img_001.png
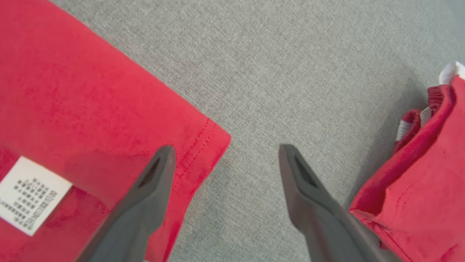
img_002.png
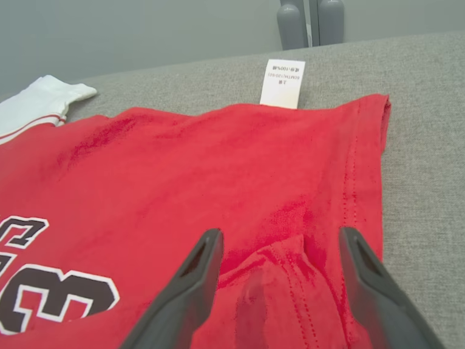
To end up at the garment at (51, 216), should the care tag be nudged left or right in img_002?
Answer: left
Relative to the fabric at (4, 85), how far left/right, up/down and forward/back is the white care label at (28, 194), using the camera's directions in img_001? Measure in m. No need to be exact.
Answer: right 0.01, down 0.05, forward 0.00
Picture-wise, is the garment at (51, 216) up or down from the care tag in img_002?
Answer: down
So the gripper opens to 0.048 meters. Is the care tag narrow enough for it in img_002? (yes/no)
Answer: Yes
